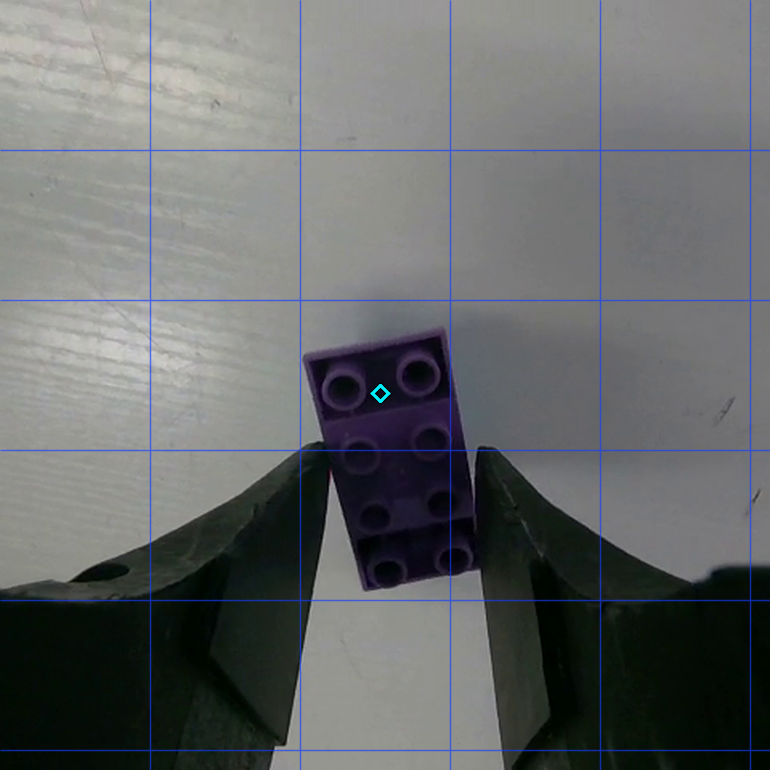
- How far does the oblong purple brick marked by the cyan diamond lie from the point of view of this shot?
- 140 mm
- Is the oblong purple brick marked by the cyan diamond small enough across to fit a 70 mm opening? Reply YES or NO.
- YES
